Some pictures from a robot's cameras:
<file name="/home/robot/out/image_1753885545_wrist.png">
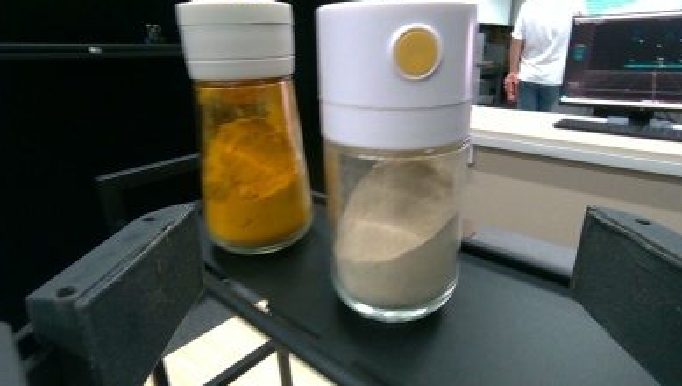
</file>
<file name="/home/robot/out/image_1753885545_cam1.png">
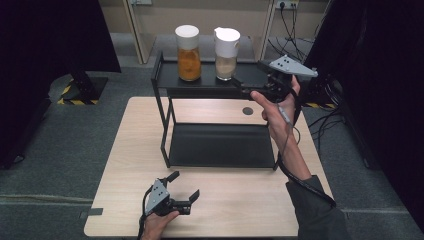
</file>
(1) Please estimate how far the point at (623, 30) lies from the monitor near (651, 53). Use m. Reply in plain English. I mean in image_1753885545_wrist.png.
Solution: Straight-line distance, the point at (623, 30) to the monitor near (651, 53): 0.14 m.
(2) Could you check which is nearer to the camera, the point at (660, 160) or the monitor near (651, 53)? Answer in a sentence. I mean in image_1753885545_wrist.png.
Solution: Of the point at (660, 160) and the monitor near (651, 53), nearest the camera position is the point at (660, 160).
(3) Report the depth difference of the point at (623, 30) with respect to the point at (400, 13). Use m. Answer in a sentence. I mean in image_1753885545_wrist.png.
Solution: The depth offset of the point at (623, 30) relative to the point at (400, 13) is 1.30 m.
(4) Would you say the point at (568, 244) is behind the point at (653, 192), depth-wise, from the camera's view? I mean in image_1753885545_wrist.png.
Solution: yes
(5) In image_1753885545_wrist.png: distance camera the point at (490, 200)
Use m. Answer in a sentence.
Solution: The point at (490, 200) appears at a camera distance of 1.58 m.
